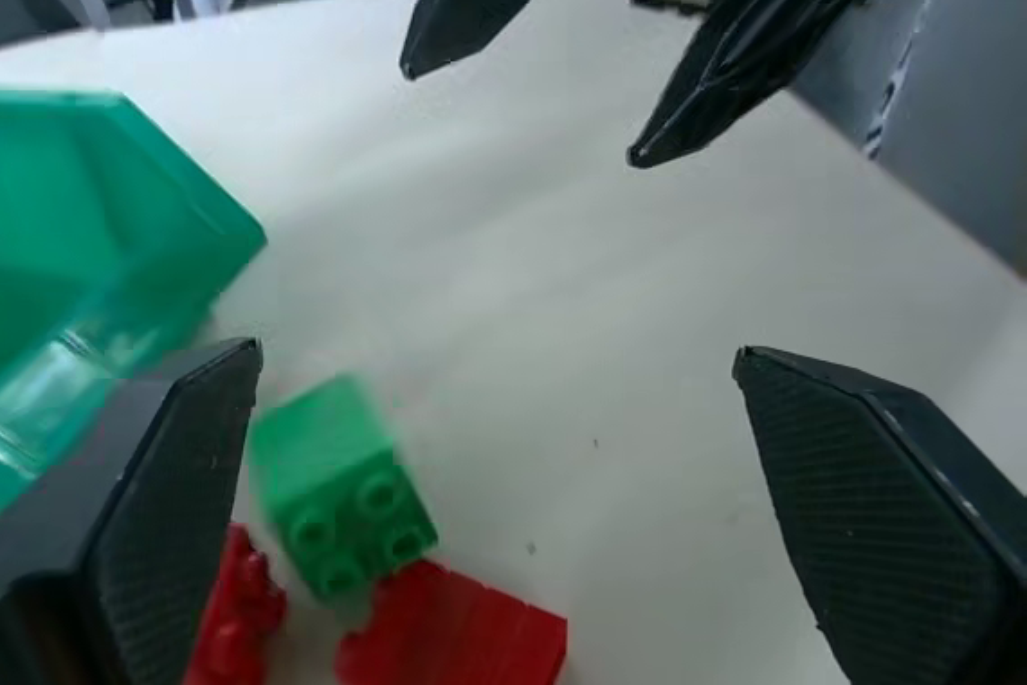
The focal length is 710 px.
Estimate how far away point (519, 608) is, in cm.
15.7
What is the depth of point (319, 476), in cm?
15.1
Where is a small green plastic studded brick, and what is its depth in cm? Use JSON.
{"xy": [339, 502], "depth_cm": 15.1}
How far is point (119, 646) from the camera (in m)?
0.06
